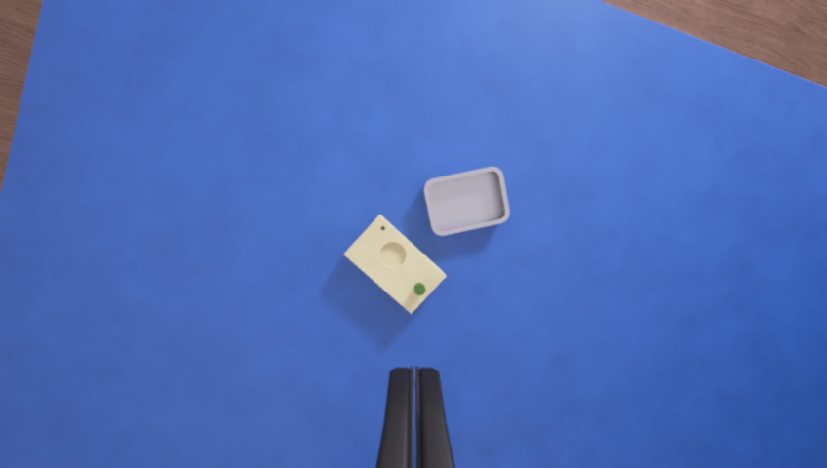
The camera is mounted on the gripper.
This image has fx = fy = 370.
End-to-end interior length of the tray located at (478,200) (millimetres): 82 mm
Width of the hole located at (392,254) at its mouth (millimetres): 29 mm
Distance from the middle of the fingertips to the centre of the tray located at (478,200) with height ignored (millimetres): 91 mm
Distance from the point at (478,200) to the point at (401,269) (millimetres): 121 mm
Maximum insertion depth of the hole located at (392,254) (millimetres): 5 mm
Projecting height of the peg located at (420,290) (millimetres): 10 mm
